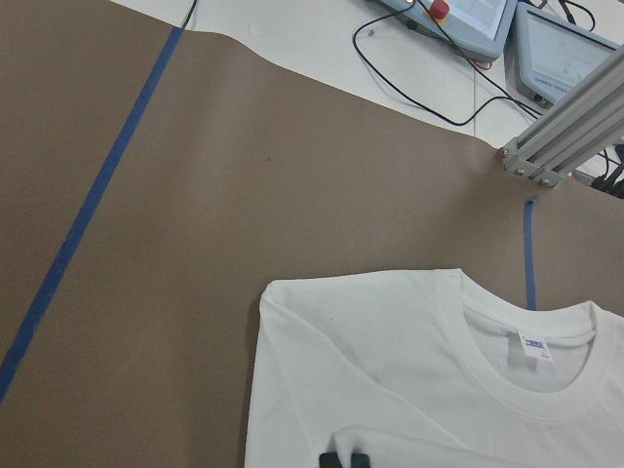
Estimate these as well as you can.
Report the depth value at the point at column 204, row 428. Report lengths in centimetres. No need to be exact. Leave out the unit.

30

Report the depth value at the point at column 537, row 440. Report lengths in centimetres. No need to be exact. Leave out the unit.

37

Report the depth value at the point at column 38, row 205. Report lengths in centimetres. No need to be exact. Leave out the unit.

33

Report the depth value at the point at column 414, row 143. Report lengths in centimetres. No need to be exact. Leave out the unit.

48

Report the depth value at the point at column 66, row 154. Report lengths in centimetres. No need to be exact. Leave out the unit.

35

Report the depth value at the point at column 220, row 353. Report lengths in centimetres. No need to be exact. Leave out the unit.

33

